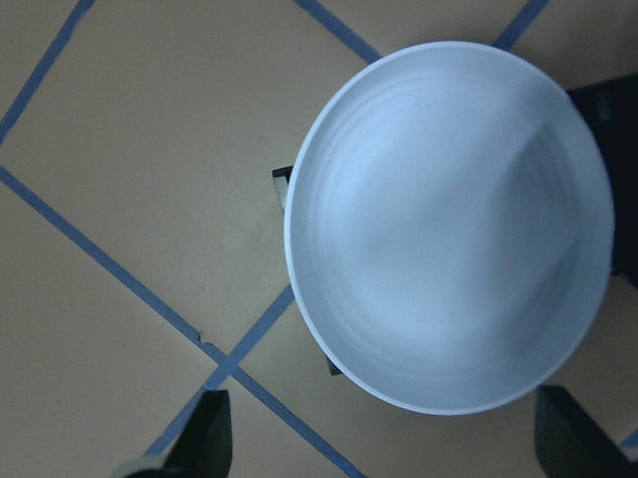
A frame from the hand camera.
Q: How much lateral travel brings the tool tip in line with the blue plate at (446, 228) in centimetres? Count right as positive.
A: 5.1
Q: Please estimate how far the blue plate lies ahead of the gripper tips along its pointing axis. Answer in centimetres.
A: 15.2
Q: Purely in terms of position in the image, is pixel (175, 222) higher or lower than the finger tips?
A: higher
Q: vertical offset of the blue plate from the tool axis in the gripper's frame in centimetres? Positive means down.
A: -3.5
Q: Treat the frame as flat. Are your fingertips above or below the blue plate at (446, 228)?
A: below
